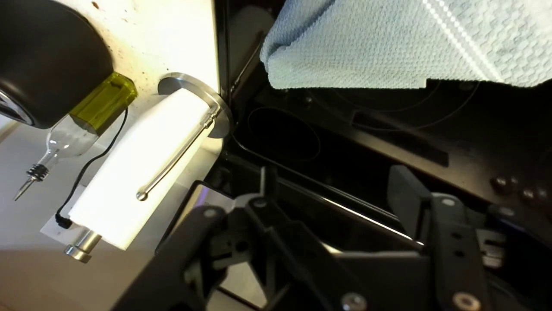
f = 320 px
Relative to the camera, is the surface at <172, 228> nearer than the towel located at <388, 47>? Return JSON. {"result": false}
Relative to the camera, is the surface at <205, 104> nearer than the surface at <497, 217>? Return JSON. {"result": false}
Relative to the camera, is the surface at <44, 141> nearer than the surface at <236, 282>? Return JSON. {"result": false}
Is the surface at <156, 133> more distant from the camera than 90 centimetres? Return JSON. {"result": false}
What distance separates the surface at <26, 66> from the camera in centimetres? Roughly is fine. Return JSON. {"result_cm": 50}
